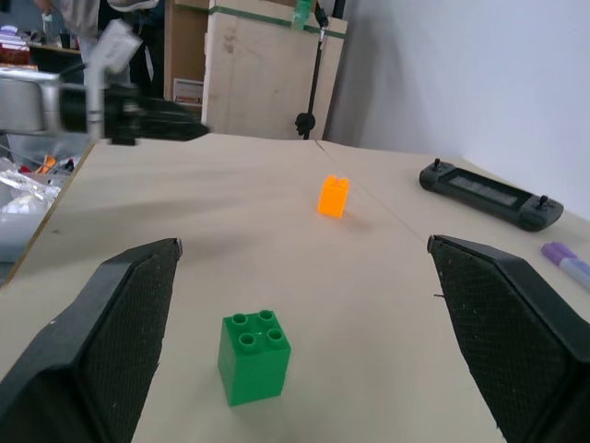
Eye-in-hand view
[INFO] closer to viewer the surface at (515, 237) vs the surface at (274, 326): the surface at (274, 326)
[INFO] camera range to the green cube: 19.4 centimeters
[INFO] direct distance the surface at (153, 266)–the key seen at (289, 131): not in the image
